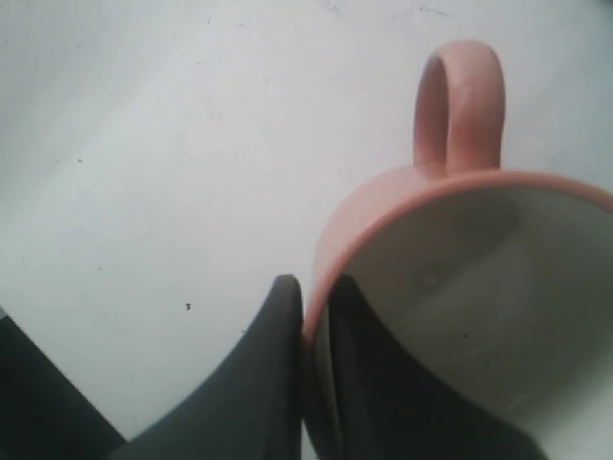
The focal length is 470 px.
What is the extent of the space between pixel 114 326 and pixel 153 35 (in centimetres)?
13.2

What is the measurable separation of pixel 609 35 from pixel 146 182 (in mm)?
201

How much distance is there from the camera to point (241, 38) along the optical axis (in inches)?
7.93

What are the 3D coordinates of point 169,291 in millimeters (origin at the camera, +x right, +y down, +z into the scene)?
(-62, 37, 216)

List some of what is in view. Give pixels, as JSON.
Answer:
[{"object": "loop handle", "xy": [460, 97]}]

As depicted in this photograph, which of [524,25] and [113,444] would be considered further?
[113,444]

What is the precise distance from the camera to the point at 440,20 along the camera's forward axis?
0.19 metres

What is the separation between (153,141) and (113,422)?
13.4 centimetres

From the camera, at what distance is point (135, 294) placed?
0.716 feet

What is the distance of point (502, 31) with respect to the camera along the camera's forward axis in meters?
0.19

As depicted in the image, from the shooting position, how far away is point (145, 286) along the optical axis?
217 millimetres

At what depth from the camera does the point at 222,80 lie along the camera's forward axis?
0.20 m

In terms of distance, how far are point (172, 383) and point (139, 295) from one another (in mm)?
44

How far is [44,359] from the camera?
0.23m

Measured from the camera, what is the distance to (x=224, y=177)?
208mm

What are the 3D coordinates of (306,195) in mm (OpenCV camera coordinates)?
(0, -6, 205)
